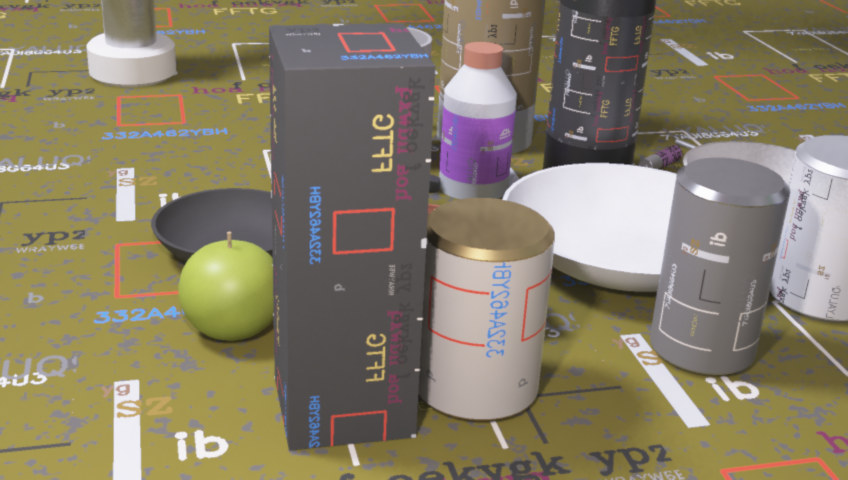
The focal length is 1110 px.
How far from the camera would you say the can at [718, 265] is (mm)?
644
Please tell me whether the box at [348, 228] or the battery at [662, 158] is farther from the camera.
battery
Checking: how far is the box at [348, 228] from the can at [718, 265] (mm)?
232
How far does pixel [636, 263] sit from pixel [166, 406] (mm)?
357
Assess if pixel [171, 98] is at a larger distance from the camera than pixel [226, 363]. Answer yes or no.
yes
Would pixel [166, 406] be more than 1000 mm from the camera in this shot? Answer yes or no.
no
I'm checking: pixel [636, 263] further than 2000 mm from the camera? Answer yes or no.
no
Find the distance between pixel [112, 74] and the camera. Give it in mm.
1093
